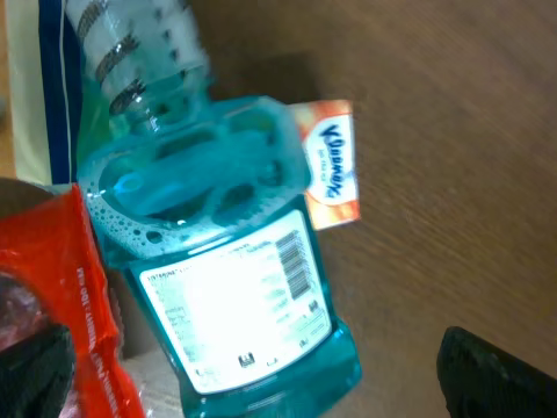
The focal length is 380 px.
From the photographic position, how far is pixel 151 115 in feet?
0.369

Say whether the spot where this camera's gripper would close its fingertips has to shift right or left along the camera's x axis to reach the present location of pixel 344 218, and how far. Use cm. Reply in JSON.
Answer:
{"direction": "right", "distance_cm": 3.4}

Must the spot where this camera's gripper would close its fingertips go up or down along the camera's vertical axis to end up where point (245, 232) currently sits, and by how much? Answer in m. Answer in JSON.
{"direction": "up", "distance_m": 0.027}

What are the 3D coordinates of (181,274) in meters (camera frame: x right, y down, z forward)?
(-0.031, 0.021, 0.118)

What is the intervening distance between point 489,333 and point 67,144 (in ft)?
0.808

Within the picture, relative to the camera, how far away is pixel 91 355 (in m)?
0.118

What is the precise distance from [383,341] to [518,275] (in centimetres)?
9.9

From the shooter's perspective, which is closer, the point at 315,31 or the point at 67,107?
the point at 67,107

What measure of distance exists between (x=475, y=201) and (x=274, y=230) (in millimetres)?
151

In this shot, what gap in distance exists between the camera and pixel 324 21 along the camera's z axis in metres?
0.181

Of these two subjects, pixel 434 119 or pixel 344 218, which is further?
pixel 434 119

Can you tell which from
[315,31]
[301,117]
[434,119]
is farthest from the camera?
[434,119]

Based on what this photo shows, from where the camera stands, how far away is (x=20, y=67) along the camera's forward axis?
10.2 cm

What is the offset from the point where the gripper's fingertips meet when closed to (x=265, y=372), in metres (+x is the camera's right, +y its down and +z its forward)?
(0.001, 0.025, 0.041)

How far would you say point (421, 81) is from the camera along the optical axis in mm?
203

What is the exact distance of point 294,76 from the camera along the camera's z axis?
178 mm

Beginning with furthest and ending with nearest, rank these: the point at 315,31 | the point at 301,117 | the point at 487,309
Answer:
the point at 487,309 → the point at 315,31 → the point at 301,117

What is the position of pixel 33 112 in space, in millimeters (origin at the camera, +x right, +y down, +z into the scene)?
(-72, -29, 106)

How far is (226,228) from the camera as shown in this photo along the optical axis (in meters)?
0.117

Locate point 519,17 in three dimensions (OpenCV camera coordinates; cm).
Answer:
(13.7, -10.9, 22.2)

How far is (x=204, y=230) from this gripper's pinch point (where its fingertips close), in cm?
3.8

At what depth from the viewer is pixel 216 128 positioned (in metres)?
0.114

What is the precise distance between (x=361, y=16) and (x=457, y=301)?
0.165 metres

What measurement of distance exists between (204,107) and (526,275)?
0.742ft

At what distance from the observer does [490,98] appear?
219 mm

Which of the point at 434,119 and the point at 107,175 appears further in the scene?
the point at 434,119
